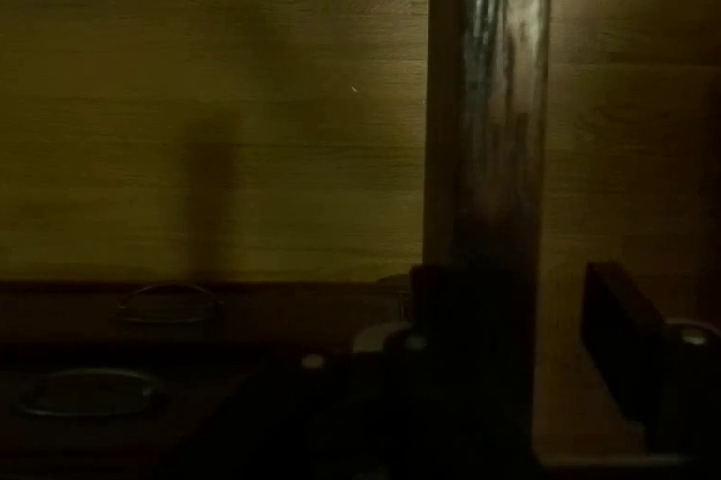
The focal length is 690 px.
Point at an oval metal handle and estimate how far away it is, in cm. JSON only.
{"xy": [149, 391], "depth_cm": 50.8}
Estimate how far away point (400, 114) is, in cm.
91.7
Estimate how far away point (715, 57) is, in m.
0.918
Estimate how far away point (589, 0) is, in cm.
90.0
